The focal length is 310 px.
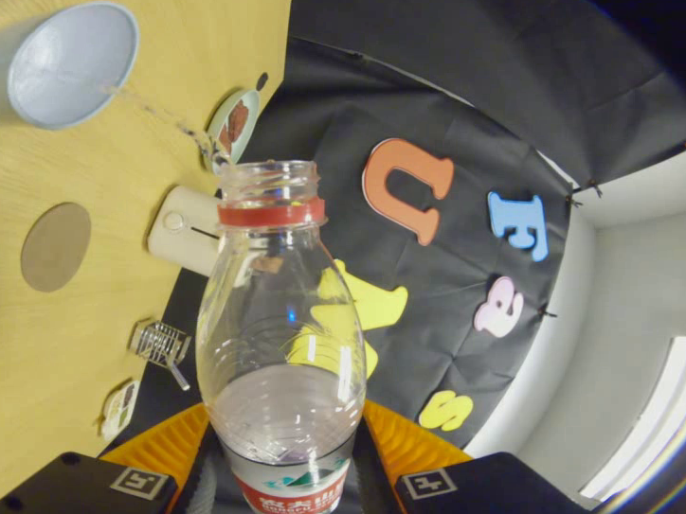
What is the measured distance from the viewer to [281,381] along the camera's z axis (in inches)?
3.23

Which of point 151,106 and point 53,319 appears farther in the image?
point 151,106

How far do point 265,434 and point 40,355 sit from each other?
349 mm

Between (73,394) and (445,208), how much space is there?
113.7 centimetres

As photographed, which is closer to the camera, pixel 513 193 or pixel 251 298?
pixel 251 298

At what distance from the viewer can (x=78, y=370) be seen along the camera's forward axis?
11.97 inches

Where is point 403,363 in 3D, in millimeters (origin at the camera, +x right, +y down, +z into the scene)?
(212, 396, 967)

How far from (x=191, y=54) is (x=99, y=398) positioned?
0.690 meters

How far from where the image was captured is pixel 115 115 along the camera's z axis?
0.229m

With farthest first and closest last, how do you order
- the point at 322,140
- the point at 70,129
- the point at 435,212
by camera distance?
the point at 435,212, the point at 322,140, the point at 70,129

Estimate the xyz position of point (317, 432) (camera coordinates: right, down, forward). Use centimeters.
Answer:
(-0.6, 6.4, 8.5)

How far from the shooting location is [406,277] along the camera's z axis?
3.142 ft

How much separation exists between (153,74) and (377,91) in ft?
2.811

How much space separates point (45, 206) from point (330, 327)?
0.290 m

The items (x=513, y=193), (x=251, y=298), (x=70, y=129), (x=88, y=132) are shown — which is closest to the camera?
(x=251, y=298)

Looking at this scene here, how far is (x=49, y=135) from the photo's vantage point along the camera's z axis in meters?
0.150

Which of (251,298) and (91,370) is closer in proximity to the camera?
(251,298)

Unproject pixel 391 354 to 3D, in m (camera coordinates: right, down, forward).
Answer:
(0.167, 0.354, 0.950)

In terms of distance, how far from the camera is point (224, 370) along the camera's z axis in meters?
0.083

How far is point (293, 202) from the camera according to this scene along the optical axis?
3.43 inches

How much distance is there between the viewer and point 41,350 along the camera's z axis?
0.692ft

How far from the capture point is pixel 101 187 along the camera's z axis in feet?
0.879

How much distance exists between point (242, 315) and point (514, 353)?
4.640 ft
